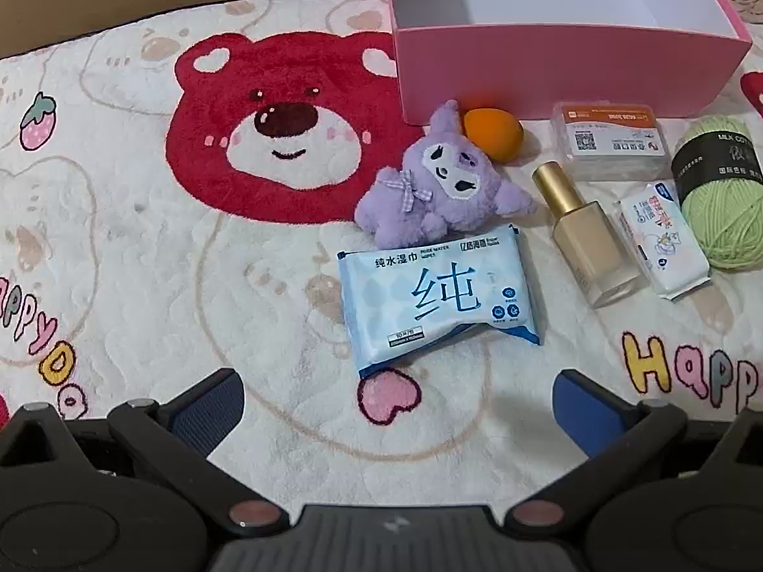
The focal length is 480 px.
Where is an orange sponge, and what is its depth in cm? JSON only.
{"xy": [494, 125], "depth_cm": 34.5}
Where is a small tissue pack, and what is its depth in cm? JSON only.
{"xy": [664, 240], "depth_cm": 30.9}
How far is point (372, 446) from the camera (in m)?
0.282
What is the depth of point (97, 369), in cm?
30.3
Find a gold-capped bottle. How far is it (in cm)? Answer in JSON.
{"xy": [586, 236], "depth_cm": 31.3}
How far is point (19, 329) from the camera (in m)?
0.318
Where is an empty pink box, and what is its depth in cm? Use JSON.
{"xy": [570, 68], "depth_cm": 31.7}
